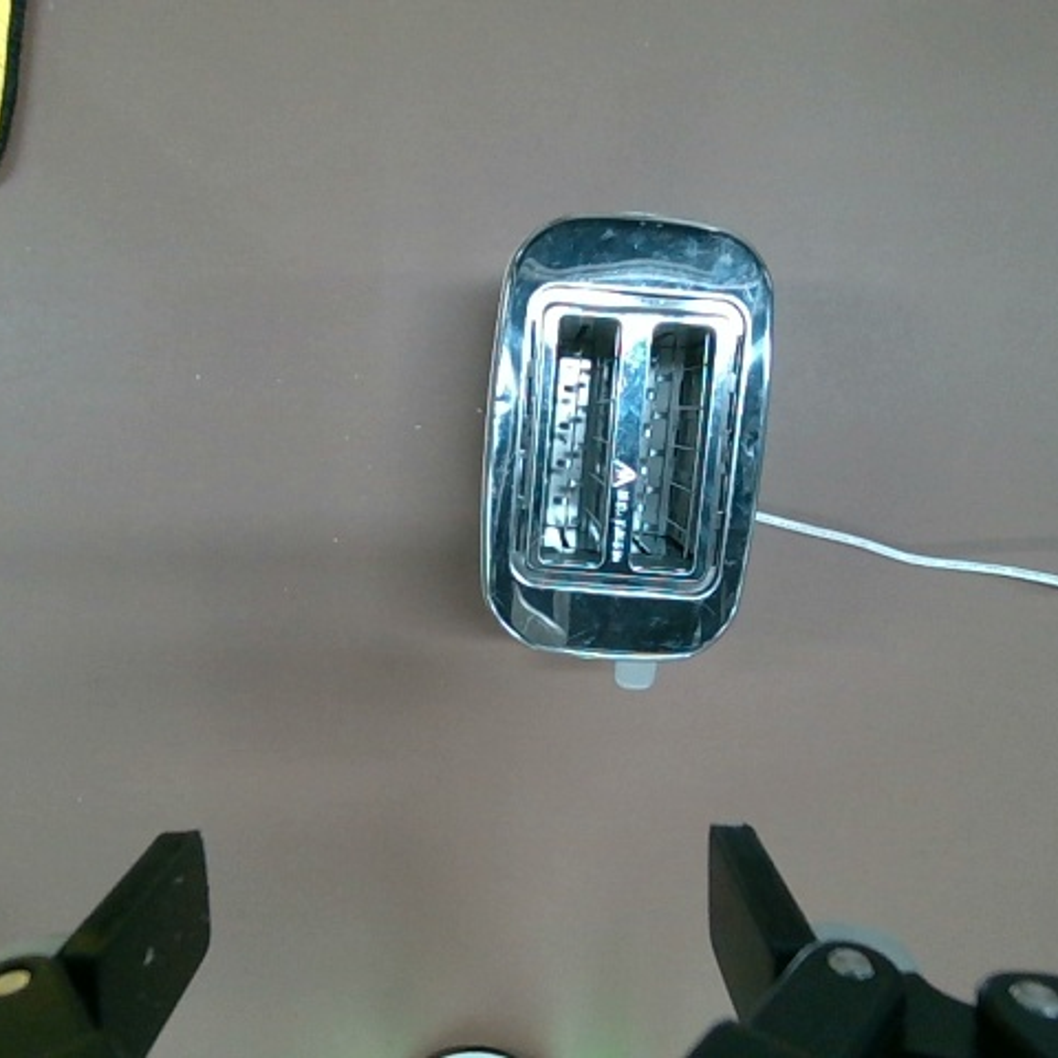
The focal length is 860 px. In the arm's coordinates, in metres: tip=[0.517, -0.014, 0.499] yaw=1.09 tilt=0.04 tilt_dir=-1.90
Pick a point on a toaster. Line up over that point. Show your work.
Toaster: pixel (627, 463)
Spot straight below the gripper: (511, 567)
Gap right in the picture ≈ 0.066 m
Gap up in the picture ≈ 0.058 m
Picture right, in the arm's axes = (cos(yaw), sin(yaw)) = (cos(1.09), sin(1.09)) = (0.462, 0.887)
Picture up, in the arm's axes = (-sin(yaw), cos(yaw)) = (-0.887, 0.462)
Move = gap right × picture right + gap up × picture up = 0.066 × (0.462, 0.887) + 0.058 × (-0.887, 0.462) = (-0.021, 0.085) m
Target = tip + move = (0.517, -0.014) + (-0.021, 0.085) = (0.496, 0.071) m
Distance to move = √((-0.021)² + 0.085²) = 0.088 m
Already lined up (within 0.02 m)? 0.088 ≥ 0.02, so no
